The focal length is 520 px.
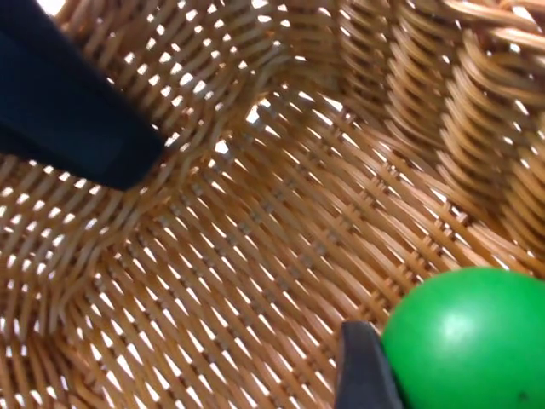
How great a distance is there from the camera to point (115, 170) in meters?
0.17

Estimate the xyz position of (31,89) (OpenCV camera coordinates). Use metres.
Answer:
(-0.063, -0.034, 0.137)

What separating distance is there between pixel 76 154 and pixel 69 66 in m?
0.03

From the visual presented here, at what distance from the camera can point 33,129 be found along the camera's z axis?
142 mm

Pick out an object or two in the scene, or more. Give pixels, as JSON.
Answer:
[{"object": "smooth green ball", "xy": [468, 342]}]

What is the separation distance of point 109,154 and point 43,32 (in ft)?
0.12

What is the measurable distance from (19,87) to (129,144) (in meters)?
0.03

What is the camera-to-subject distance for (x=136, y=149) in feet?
0.54

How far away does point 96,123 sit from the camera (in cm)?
15.0

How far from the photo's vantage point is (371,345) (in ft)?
0.34

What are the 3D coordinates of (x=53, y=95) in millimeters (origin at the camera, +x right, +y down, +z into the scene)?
(-58, -33, 140)

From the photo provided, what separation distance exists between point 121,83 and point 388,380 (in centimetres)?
12.2

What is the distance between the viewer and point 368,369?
0.312 ft

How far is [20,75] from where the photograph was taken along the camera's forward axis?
0.441 ft

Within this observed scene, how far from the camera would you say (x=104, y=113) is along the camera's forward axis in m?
0.15
